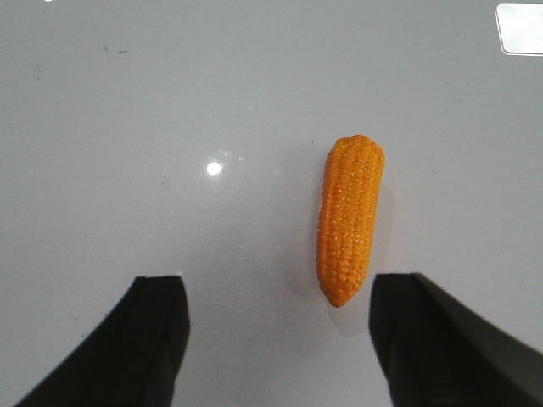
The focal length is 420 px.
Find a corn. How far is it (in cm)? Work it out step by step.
Pixel: (355, 163)
Edge pixels: (333, 305), (359, 135)
Size in pixels = sqrt((359 - 333)**2 + (305 - 135)**2) = 172 px
True size ~ 13.4 cm
Depth = focal length * true size / size in pixels = 420 * 13.4 / 172 = 32.7 cm
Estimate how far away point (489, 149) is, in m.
0.367
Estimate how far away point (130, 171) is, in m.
0.383
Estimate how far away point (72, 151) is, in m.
0.397
